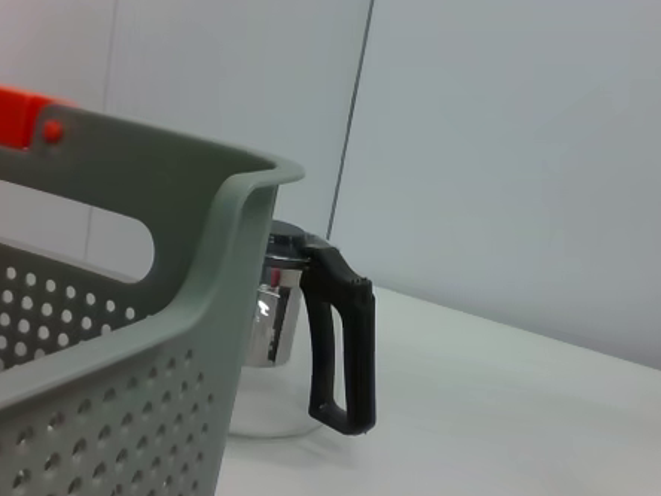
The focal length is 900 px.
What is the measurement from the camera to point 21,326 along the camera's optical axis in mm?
379

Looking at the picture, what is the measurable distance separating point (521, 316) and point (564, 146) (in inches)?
6.83

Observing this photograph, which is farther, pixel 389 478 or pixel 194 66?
pixel 194 66

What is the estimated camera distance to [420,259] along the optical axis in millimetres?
933

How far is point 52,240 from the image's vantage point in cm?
60.4

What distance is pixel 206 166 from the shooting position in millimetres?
333

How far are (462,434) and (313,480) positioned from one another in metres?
0.138

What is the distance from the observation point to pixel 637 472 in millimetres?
598

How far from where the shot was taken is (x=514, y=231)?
894 mm

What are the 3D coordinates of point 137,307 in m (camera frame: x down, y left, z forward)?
(0.023, 0.075, 0.355)

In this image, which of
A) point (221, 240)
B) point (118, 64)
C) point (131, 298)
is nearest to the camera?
point (221, 240)

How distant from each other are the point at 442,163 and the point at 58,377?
745 mm

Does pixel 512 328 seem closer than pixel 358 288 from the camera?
No

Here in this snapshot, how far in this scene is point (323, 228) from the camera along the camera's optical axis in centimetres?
96.8

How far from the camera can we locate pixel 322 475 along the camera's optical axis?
51.1cm

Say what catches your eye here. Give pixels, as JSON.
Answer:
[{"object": "glass pitcher", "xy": [313, 337]}]

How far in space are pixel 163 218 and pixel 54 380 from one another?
0.162 metres

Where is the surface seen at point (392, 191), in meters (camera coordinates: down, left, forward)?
(-0.058, -0.064, 0.932)
